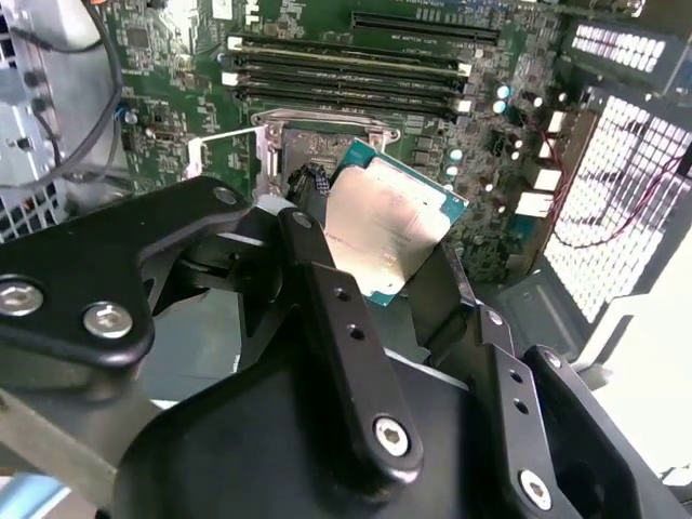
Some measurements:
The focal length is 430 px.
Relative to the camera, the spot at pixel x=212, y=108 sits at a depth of 290 mm.
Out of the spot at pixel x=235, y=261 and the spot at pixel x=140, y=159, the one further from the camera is the spot at pixel x=140, y=159.
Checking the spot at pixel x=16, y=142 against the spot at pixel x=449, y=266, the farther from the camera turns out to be the spot at pixel x=16, y=142.
